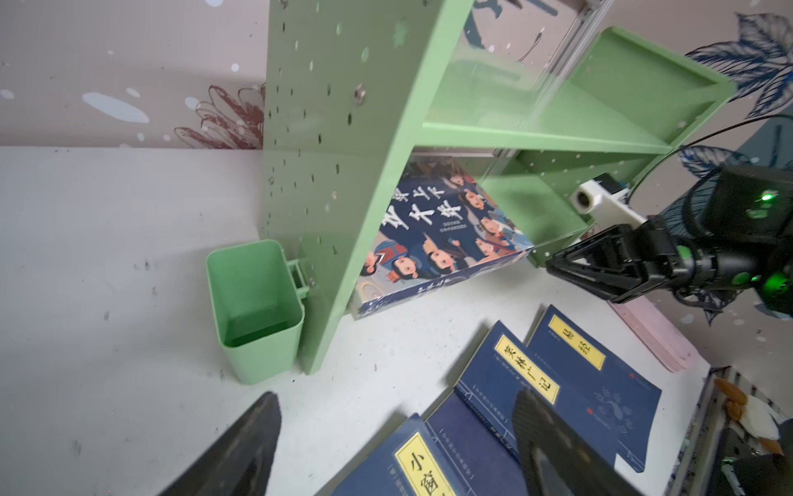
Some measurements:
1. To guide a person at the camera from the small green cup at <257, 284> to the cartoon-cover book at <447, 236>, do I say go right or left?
right
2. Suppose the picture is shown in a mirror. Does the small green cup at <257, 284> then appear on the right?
yes
